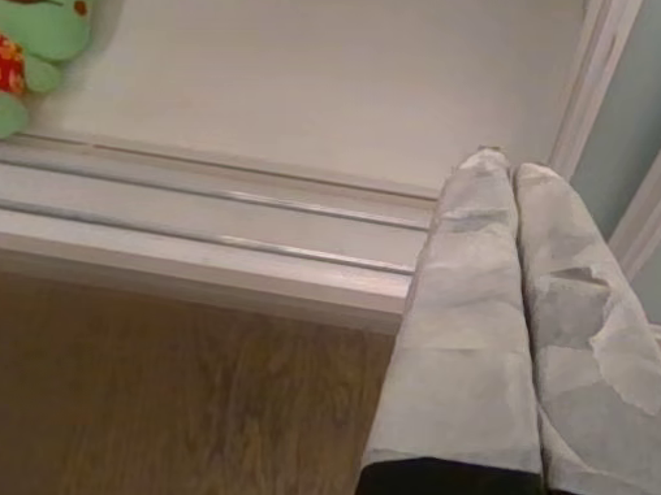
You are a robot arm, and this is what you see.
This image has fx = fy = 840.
### Q: distance between point (145, 5) and the track at (115, 208)? I need it in metres. Number only.
0.213

### I'd like the distance from the camera to the track at (115, 208). I need it in metres. Number only.
0.766

### how far point (358, 231) from point (249, 202)
I need it in metres. Number only.
0.102

### how far away is point (100, 447) from point (137, 482)
I need it in metres. Number only.
0.046

### I'd like the distance from the camera to point (358, 231). I need it in metres. Number only.
0.747

### camera to point (301, 225) distance pls
I need it in metres. Number only.
0.752

### Give the depth of point (100, 447) relative to the camera. I need it in metres. Number only.
0.756

### how far between point (134, 378) and point (301, 225)
I need it in metres. Number only.
0.206

